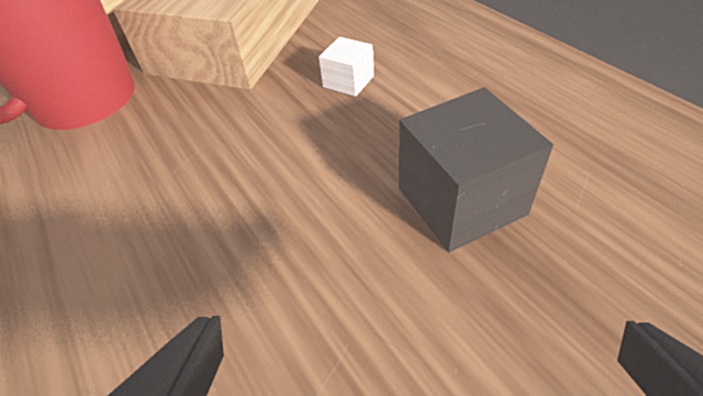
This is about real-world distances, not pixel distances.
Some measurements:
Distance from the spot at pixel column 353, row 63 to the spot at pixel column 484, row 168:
0.133 m
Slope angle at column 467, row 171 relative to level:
0°
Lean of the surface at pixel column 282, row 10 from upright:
0°
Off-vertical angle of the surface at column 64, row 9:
1°
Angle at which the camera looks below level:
49°
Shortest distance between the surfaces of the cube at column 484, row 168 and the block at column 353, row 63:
0.084 m
